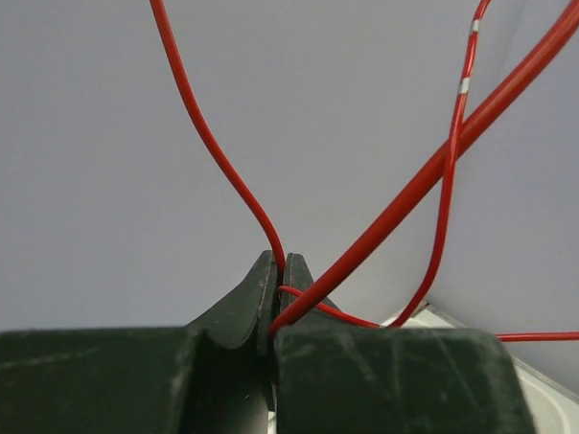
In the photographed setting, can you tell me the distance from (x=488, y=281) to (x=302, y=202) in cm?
64.3

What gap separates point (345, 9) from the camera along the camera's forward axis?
0.445 metres

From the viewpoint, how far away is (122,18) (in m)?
0.292

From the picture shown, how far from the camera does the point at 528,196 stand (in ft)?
2.664

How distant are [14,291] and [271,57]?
328 millimetres

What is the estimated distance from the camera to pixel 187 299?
1.508 feet

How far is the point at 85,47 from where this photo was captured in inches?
11.15

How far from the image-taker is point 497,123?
0.825 meters

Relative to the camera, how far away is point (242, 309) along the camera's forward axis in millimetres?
88

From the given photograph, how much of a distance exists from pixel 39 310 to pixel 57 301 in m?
0.015

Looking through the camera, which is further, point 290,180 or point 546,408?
point 546,408

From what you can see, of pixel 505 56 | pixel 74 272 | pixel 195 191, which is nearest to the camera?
pixel 74 272

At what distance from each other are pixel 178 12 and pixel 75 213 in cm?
19.4

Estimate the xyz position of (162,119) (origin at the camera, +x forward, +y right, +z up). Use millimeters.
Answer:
(346, -117, 90)

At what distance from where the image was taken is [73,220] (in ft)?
1.082

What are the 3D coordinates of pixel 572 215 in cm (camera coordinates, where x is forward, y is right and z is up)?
(76.0, 59.0, 0.4)

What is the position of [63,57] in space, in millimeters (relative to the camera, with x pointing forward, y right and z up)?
(277, -166, 117)

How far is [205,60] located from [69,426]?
0.367 metres

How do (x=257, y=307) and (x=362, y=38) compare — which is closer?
(x=257, y=307)

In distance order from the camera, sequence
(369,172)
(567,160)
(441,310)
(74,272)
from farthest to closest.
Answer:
(441,310) > (567,160) > (369,172) > (74,272)

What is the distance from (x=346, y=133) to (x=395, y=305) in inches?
22.90

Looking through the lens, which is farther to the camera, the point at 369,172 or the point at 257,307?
the point at 369,172

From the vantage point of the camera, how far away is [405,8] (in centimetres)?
52.0
